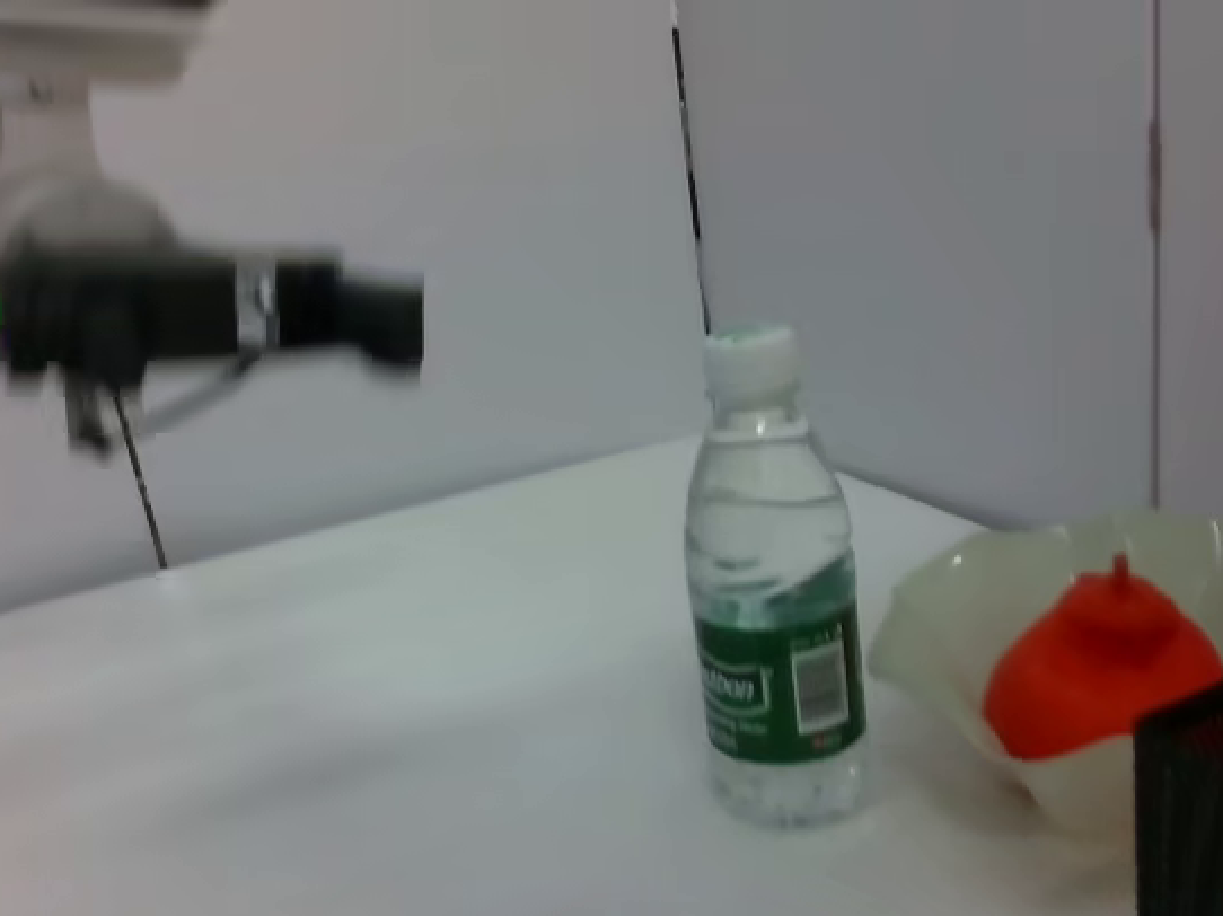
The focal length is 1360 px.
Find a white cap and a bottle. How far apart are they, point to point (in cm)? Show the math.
White cap: at (752, 366), depth ≈ 45.0 cm
Bottle: at (766, 535), depth ≈ 46.2 cm
Gap in the image plane ≈ 5.6 cm
Depth gap = 46.2 − 45.0 = 1.2 cm
Distance = √(gap in the image plane² + depth gap²) = √(5.6² + 1.2²) = 5.7 cm
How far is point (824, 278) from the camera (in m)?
0.845
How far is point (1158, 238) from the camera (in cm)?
60.2
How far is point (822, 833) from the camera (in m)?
0.496
